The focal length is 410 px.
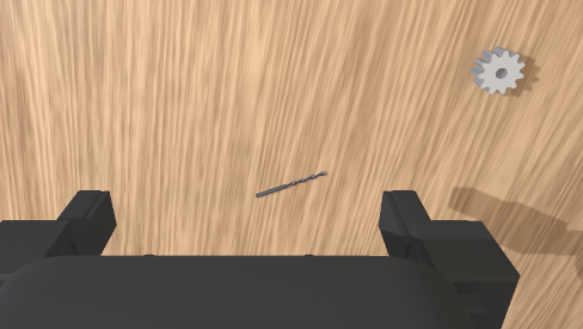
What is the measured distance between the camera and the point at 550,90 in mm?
264

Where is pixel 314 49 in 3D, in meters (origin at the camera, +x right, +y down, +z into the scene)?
(0.014, -0.070, 0.252)

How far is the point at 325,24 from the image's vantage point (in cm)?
24.5

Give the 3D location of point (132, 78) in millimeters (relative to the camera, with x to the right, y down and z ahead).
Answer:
(-103, -56, 261)

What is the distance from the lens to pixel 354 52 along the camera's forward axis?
0.253 metres

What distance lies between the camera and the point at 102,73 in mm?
260

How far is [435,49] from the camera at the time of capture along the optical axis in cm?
25.2

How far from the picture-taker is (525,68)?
25.7cm

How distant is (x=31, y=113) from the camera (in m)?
0.273

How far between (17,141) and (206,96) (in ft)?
0.466

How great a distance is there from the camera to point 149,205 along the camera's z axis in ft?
1.009

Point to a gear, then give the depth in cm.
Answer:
(497,69), 24.5 cm

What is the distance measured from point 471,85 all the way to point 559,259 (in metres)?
0.163

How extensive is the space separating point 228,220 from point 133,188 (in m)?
0.074
